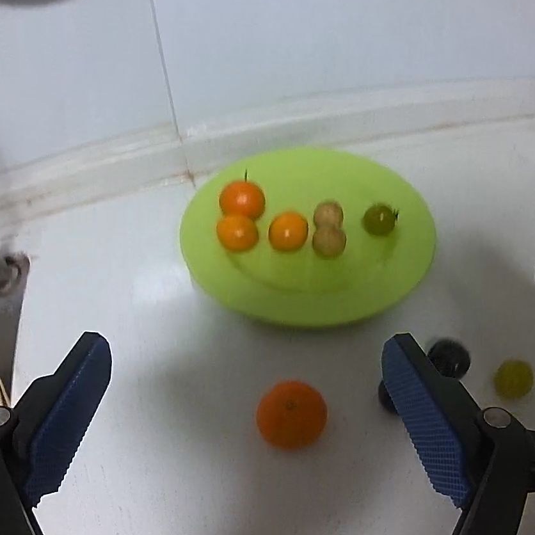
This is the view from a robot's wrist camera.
Operator: If depth keying removed only the more distant of the dull brown-green round fruit at column 331, row 240 and the orange at column 291, row 414, would the orange at column 291, row 414 disappear from the picture?
Robot: no
Operator: After setting the jaws for the green plate at column 302, row 287 and then reaching for the orange at column 291, row 414, is the jaw gap too narrow or too wide?
Robot: too wide
Operator: Which would need the larger protective sleeve, the orange at column 291, row 414 or the green plate at column 302, row 287?
Robot: the green plate
